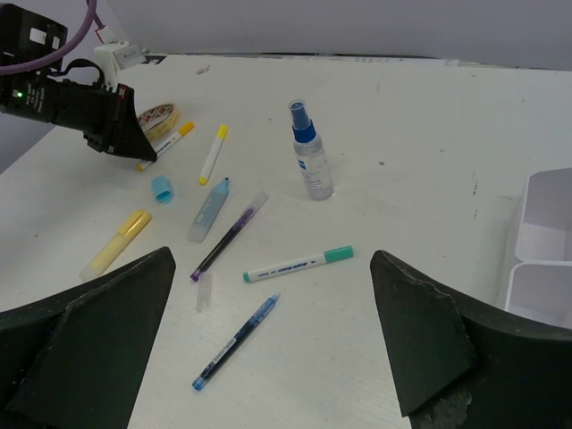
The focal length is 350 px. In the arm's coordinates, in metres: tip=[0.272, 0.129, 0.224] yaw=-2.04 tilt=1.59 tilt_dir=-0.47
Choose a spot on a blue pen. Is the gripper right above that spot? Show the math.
Blue pen: pixel (248, 326)
Spot straight below the gripper: (340, 387)
Offset right in the picture ~ -0.086 m
Offset up in the picture ~ 0.061 m
Picture right, in the arm's axes = (cos(yaw), sin(yaw)) = (cos(-2.04), sin(-2.04)) = (-0.452, -0.892)
Picture up, in the arm's axes = (-sin(yaw), cos(yaw)) = (0.892, -0.452)
Move = offset right * picture right + offset up * picture up = -0.086 * (-0.452, -0.892) + 0.061 * (0.892, -0.452) = (0.093, 0.049) m
Target = tip + move = (0.272, 0.129) + (0.093, 0.049) = (0.365, 0.178) m
Length of the move = sqrt(0.093**2 + 0.049**2) = 0.105 m
Lined up (within 0.02 m)? 0.105 >= 0.02, so no
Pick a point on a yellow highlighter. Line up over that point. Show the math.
Yellow highlighter: pixel (131, 227)
Spot straight below the gripper: (340, 387)
Offset right in the picture ~ -0.262 m
Offset up in the picture ~ 0.212 m
Picture right, in the arm's axes = (cos(yaw), sin(yaw)) = (cos(-2.04), sin(-2.04)) = (-0.452, -0.892)
Picture up, in the arm's axes = (-sin(yaw), cos(yaw)) = (0.892, -0.452)
Move = offset right * picture right + offset up * picture up = -0.262 * (-0.452, -0.892) + 0.212 * (0.892, -0.452) = (0.308, 0.138) m
Target = tip + move = (0.272, 0.129) + (0.308, 0.138) = (0.580, 0.267) m
Length of the move = sqrt(0.308**2 + 0.138**2) = 0.338 m
Already lined up (within 0.02 m)? 0.338 >= 0.02, so no
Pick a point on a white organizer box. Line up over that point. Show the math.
White organizer box: pixel (534, 290)
Spot straight below the gripper: (340, 387)
Offset right in the picture ~ 0.161 m
Offset up in the picture ~ 0.048 m
Picture right, in the arm's axes = (cos(yaw), sin(yaw)) = (cos(-2.04), sin(-2.04)) = (-0.452, -0.892)
Picture up, in the arm's axes = (-sin(yaw), cos(yaw)) = (0.892, -0.452)
Move = offset right * picture right + offset up * picture up = 0.161 * (-0.452, -0.892) + 0.048 * (0.892, -0.452) = (-0.030, -0.165) m
Target = tip + move = (0.272, 0.129) + (-0.030, -0.165) = (0.242, -0.036) m
Length of the move = sqrt((-0.030)**2 + (-0.165)**2) = 0.168 m
Already lined up (within 0.02 m)? 0.168 >= 0.02, so no
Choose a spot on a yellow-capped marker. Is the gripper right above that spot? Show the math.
Yellow-capped marker: pixel (206, 173)
Spot straight below the gripper: (340, 387)
Offset right in the picture ~ -0.169 m
Offset up in the picture ~ 0.299 m
Picture right, in the arm's axes = (cos(yaw), sin(yaw)) = (cos(-2.04), sin(-2.04)) = (-0.452, -0.892)
Picture up, in the arm's axes = (-sin(yaw), cos(yaw)) = (0.892, -0.452)
Move = offset right * picture right + offset up * picture up = -0.169 * (-0.452, -0.892) + 0.299 * (0.892, -0.452) = (0.343, 0.016) m
Target = tip + move = (0.272, 0.129) + (0.343, 0.016) = (0.615, 0.145) m
Length of the move = sqrt(0.343**2 + 0.016**2) = 0.343 m
Lined up (within 0.02 m)? 0.343 >= 0.02, so no
